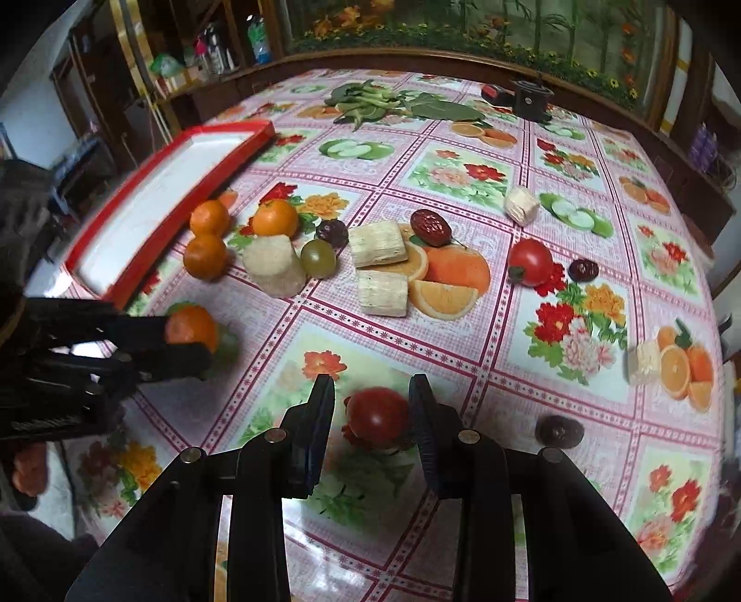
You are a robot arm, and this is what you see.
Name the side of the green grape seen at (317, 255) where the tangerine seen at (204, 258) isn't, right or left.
Right

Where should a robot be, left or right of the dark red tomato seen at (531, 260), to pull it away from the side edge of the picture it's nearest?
Left

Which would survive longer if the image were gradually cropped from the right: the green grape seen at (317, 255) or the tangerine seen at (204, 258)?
The tangerine

